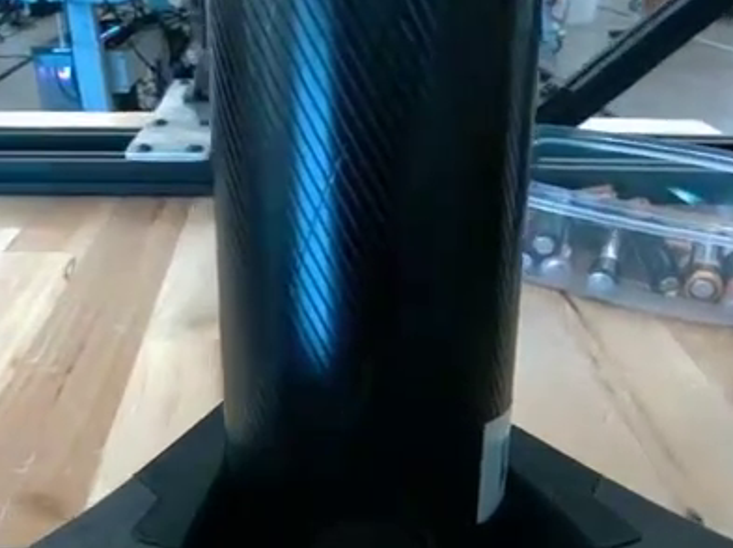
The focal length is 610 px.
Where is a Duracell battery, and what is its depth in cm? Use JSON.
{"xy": [704, 269], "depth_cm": 25.6}
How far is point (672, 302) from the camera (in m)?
0.262
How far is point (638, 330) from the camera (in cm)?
25.4
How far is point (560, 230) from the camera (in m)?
0.277
